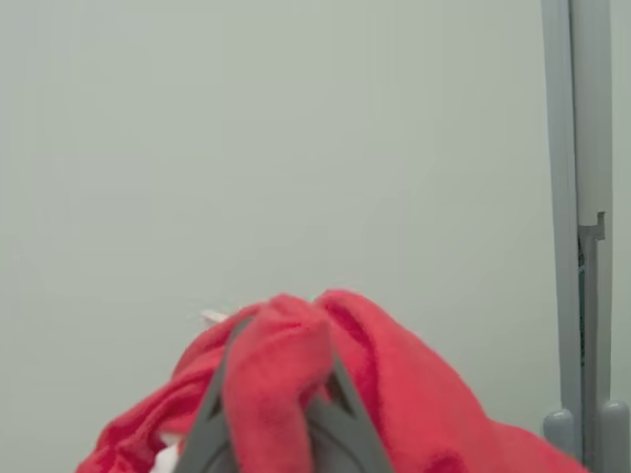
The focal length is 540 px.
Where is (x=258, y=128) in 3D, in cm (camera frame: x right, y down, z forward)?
(-6.2, -11.5, 59.6)

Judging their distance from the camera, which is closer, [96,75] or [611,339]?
[96,75]

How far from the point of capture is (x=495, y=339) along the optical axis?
26.40 inches

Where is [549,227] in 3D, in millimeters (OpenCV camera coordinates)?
(273, -9, 645)

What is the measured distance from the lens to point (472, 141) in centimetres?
61.8

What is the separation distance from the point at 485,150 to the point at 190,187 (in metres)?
0.331

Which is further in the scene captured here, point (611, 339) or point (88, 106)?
point (611, 339)

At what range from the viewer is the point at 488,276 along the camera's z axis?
0.652 metres

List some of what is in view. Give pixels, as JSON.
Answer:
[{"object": "red cloth", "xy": [269, 390]}]

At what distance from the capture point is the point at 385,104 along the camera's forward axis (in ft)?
1.974

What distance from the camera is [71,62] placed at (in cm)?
56.3

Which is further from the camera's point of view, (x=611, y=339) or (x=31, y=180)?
(x=611, y=339)

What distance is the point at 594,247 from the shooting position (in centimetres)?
65.6

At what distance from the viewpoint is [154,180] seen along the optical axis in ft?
1.961

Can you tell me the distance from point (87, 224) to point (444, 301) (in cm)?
42.5

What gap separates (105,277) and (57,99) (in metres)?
0.198

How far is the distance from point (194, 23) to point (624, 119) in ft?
1.566

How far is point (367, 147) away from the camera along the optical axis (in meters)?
0.610
